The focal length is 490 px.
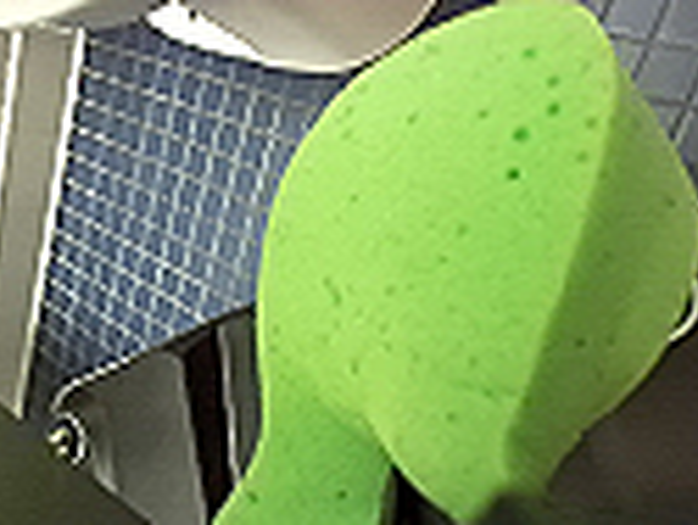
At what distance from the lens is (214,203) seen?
770 mm

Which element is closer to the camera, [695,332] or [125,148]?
[695,332]

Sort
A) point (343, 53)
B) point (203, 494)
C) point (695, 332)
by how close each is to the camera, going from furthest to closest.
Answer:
point (343, 53) > point (203, 494) > point (695, 332)

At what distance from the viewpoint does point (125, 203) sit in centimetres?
86.9

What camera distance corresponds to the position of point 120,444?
481 millimetres

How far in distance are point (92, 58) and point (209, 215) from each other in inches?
15.38

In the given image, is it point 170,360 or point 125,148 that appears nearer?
point 170,360

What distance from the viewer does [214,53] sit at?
75.2 centimetres

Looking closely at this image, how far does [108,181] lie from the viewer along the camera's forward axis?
0.884 metres

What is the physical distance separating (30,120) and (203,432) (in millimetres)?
744

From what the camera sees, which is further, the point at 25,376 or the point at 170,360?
the point at 25,376

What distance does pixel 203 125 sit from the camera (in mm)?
770

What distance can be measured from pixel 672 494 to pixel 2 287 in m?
1.089

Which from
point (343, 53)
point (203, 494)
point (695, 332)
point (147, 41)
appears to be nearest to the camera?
point (695, 332)

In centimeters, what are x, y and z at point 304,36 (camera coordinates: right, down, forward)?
(-5.2, -26.3, 56.9)

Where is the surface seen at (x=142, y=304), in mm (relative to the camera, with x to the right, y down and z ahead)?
(-365, 74, 865)

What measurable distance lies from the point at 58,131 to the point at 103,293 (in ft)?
1.034

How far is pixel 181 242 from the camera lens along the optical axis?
31.87 inches

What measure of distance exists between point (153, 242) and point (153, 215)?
0.157ft

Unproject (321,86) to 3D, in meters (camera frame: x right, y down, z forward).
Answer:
(-0.038, -0.240, 0.666)

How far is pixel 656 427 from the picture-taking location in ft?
0.828

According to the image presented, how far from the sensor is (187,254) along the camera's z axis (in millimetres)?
805

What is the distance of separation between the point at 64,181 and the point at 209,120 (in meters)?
0.385
